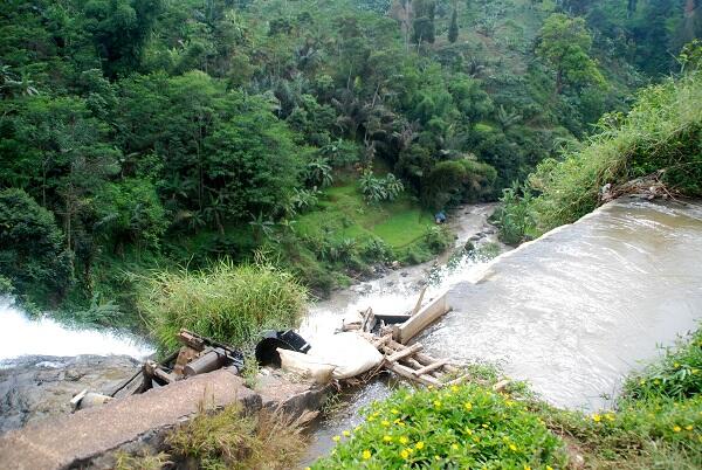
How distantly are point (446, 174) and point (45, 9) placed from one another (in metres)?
19.5

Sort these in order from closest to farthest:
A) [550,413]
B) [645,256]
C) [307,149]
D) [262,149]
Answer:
[550,413] < [645,256] < [262,149] < [307,149]

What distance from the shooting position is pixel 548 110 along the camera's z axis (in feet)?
123

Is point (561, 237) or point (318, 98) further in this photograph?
point (318, 98)

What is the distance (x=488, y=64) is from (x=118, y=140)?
87.3ft

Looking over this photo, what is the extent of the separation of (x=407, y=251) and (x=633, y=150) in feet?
61.6

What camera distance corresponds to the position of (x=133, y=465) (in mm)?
3387

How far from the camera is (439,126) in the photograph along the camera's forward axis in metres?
31.6

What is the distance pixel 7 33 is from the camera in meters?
20.9

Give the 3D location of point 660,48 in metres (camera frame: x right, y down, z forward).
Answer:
(24.40, -14.72, 46.53)

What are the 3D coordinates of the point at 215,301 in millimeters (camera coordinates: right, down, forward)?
(-1232, 603, 5379)

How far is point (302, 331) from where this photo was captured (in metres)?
6.04

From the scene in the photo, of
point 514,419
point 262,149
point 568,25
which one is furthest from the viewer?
point 568,25

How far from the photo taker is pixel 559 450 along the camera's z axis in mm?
3324

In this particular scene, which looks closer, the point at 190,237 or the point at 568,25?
the point at 190,237

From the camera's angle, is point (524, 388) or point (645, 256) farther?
point (645, 256)

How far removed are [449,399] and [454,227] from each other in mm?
27801

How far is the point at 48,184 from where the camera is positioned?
59.9 ft

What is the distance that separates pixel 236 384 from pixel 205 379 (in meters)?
0.23

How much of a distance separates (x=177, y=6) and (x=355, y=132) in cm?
1094

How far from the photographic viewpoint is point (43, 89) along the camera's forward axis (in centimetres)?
2016

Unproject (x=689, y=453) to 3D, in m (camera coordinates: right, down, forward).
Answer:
(1.85, 1.19, 3.22)

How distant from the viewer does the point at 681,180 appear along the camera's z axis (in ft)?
29.5
